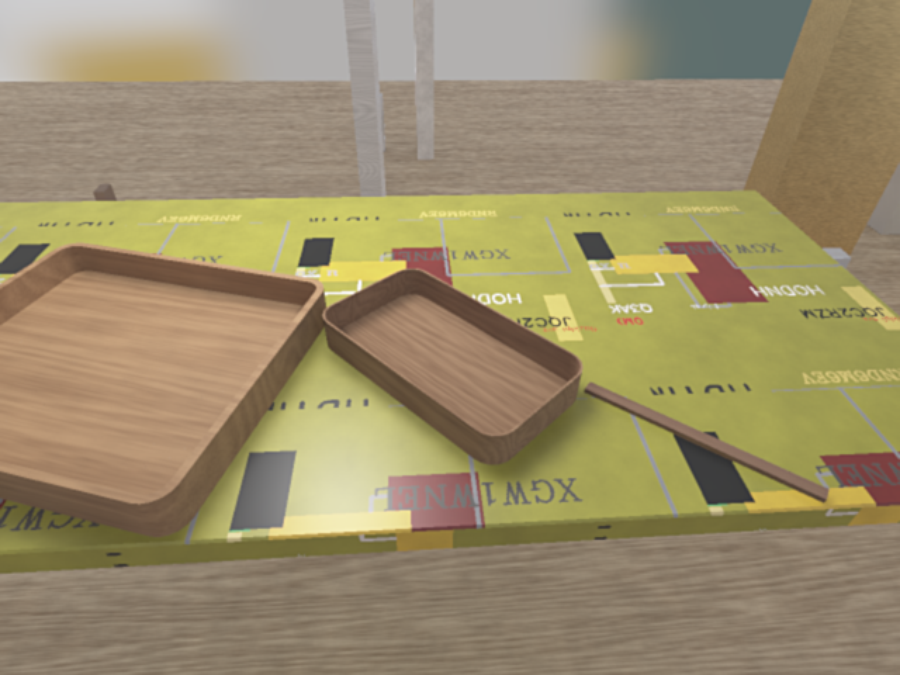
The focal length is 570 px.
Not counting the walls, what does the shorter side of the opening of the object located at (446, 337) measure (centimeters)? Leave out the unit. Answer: 13.2
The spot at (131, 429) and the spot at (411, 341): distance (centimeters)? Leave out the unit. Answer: 27.0
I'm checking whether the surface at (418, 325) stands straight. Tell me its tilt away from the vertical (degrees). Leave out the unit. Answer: 90
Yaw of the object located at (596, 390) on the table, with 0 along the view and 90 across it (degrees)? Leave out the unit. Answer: 55
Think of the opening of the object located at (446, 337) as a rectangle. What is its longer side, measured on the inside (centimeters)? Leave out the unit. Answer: 24.1
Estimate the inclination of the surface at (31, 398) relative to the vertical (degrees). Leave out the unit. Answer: 90
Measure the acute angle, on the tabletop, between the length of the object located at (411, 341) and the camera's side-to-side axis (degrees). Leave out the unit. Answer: 44
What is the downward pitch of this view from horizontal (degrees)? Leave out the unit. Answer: 39
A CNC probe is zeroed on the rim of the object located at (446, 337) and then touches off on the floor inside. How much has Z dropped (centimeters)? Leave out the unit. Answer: 3.5
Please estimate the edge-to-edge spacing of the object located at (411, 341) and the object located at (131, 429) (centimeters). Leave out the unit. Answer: 1.2
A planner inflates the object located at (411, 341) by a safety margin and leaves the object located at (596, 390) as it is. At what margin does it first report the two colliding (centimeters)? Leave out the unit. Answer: 0.7
